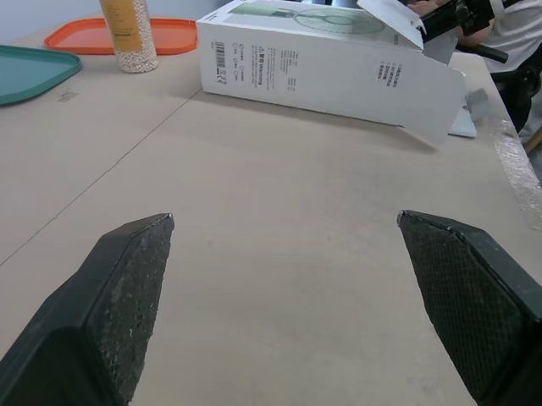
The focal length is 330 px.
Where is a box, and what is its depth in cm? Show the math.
Pixel: (305, 68)
Opposite edges: (197, 21), (464, 83)
Span in the image = √((464 - 197)² + (83 - 21)²) = 274 px
True span ≈ 28.5 cm
Depth = focal length × true span / span in the image = 330 × 28.5 / 274 = 34.3 cm
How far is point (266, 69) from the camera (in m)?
0.38
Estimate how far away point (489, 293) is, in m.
0.06
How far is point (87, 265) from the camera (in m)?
0.07
